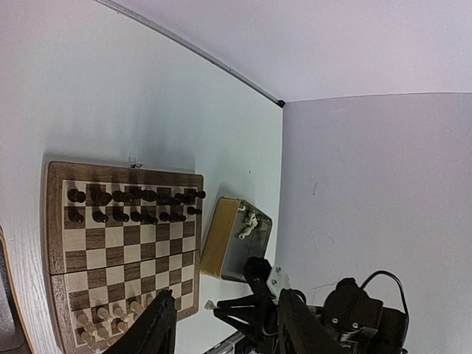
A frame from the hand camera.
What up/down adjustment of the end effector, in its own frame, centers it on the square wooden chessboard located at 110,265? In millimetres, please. down: 169mm
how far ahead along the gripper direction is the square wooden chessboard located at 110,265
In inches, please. roughly 6.7in
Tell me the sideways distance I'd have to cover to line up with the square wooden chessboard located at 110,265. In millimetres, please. left: 171mm
